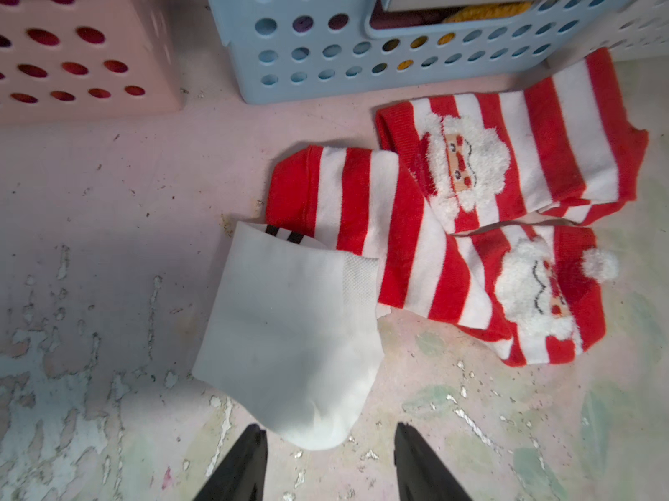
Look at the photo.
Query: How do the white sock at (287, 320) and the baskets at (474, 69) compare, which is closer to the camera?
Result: the white sock
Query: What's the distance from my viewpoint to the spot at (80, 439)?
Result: 132 millimeters
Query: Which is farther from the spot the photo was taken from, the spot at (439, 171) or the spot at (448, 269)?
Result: the spot at (439, 171)
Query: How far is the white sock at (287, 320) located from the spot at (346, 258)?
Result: 40 millimeters
